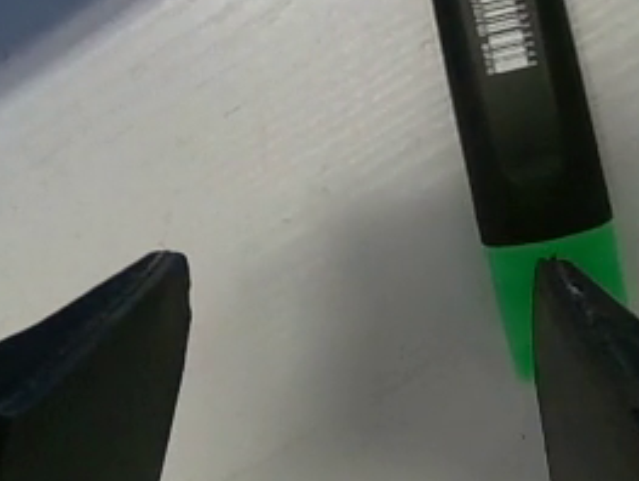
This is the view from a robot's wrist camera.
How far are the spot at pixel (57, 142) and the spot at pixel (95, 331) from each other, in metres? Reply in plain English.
The actual distance between the spot at pixel (57, 142) and the spot at pixel (95, 331) is close to 0.117 metres.
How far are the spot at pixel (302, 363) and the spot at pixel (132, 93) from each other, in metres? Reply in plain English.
The actual distance between the spot at pixel (302, 363) and the spot at pixel (132, 93) is close to 0.072 metres.
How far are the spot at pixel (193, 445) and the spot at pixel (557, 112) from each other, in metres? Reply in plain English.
The actual distance between the spot at pixel (193, 445) and the spot at pixel (557, 112) is close to 0.118 metres.
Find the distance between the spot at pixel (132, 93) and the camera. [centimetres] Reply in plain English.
Seen from the camera, the spot at pixel (132, 93) lies at a depth of 21.2 centimetres.
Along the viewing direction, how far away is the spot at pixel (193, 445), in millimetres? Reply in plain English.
Along the camera's viewing axis, the spot at pixel (193, 445) is 235 millimetres out.
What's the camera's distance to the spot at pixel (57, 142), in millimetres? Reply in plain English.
The spot at pixel (57, 142) lies at roughly 218 millimetres from the camera.
